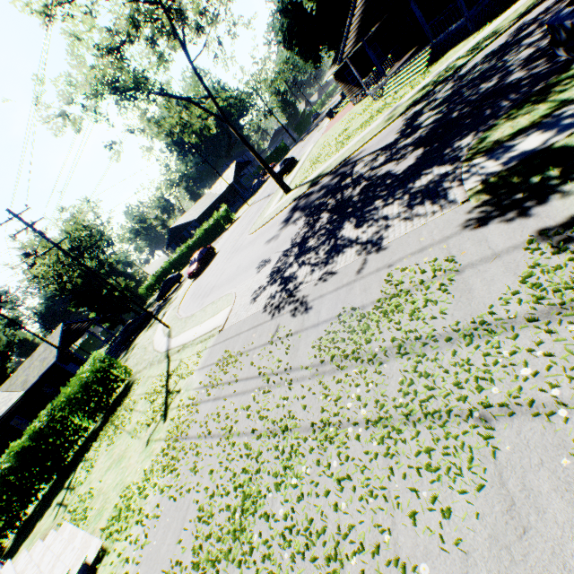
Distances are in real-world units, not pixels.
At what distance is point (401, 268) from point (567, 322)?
3164mm

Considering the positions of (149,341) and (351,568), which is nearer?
(351,568)

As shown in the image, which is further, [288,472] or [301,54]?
[301,54]

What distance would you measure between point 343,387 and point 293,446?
53.8 inches

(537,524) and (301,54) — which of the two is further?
(301,54)

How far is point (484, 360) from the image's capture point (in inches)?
150

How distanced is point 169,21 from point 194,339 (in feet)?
64.9

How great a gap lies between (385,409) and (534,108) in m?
7.99

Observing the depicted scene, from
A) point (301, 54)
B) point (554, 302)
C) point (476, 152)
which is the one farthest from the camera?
point (301, 54)

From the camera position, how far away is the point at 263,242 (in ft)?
62.3

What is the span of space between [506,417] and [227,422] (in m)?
5.98

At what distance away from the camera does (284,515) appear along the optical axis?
4289 millimetres

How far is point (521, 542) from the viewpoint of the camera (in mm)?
2545

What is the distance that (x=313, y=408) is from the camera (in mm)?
5461

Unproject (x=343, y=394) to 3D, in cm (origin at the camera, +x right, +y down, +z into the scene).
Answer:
(101, 193, 518)

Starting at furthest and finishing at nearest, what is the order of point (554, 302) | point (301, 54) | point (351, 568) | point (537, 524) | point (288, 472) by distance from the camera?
point (301, 54), point (288, 472), point (554, 302), point (351, 568), point (537, 524)

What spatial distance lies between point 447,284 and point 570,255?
163cm

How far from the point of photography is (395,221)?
318 inches

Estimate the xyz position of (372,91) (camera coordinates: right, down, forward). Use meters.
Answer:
(7.61, -17.34, 25.52)

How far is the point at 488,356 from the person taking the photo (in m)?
3.83

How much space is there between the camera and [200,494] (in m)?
6.09

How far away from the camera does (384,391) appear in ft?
15.0

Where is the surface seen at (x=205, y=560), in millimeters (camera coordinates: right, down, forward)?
(-1350, 4542, 4773)
